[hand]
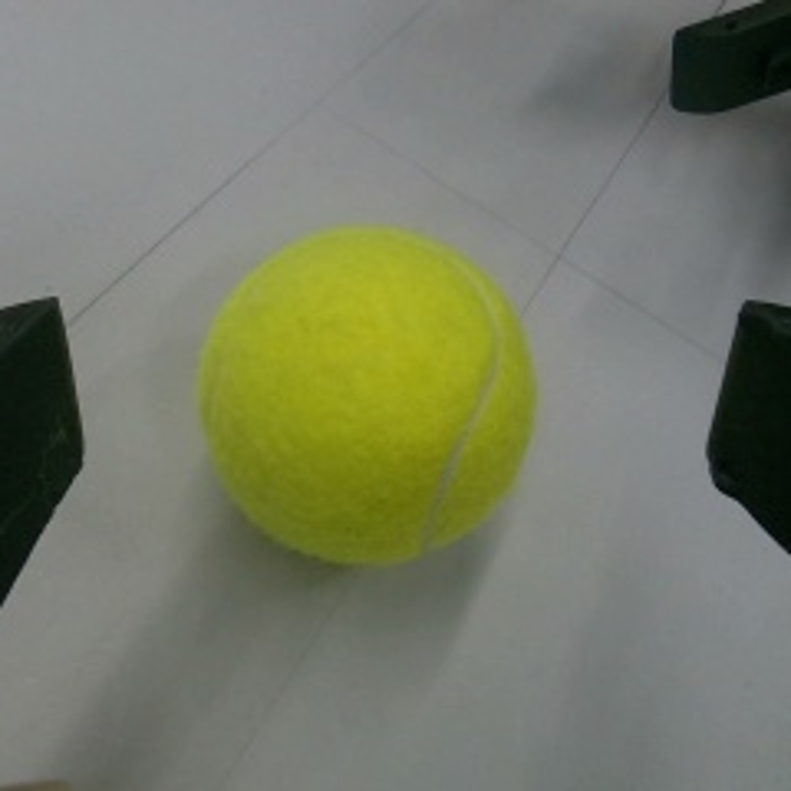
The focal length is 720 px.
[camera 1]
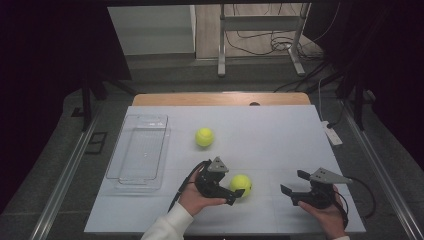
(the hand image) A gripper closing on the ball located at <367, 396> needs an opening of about 6.2 cm.
